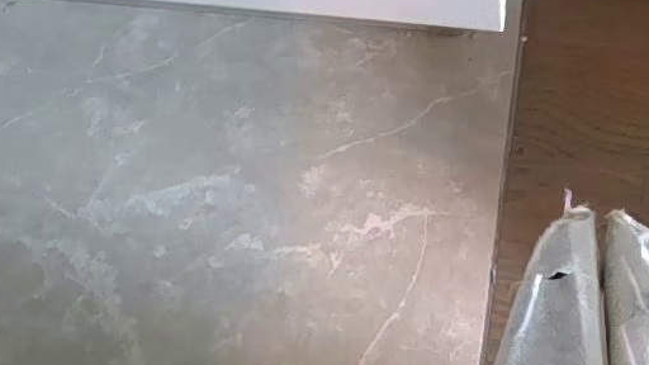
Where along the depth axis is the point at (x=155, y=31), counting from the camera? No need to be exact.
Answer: It's 90 cm away.
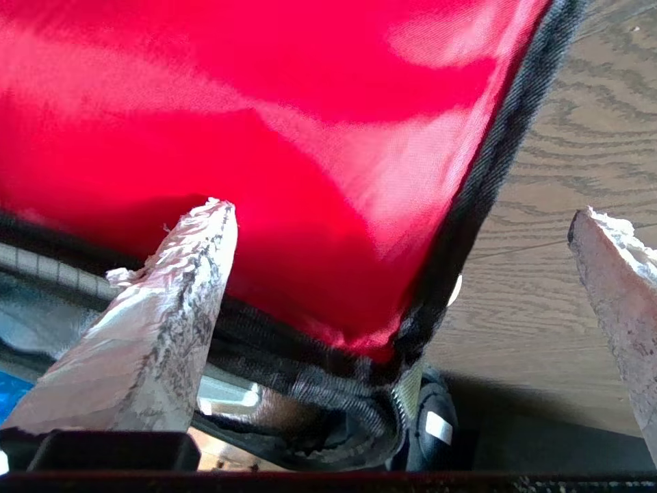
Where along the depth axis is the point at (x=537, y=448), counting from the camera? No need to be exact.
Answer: It's 42 cm away.
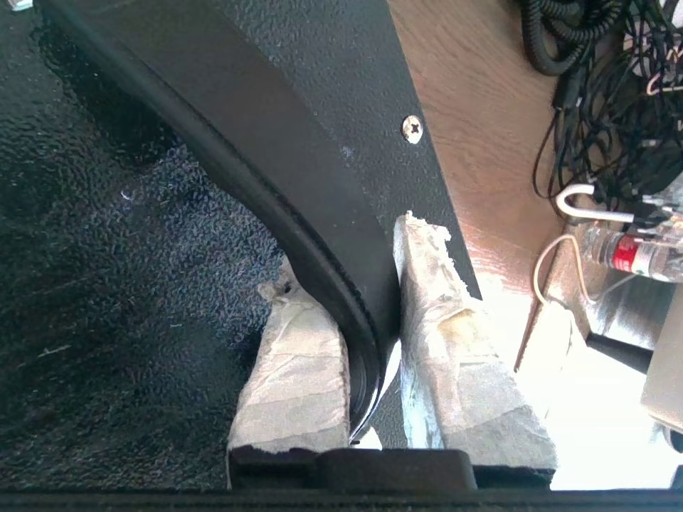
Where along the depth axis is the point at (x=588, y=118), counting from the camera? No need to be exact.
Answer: It's 73 cm away.
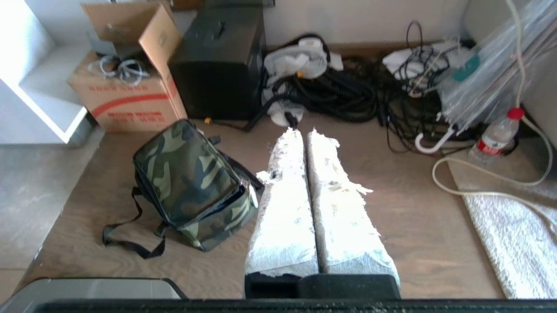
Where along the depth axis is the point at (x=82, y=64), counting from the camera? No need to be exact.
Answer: It's 90 cm away.
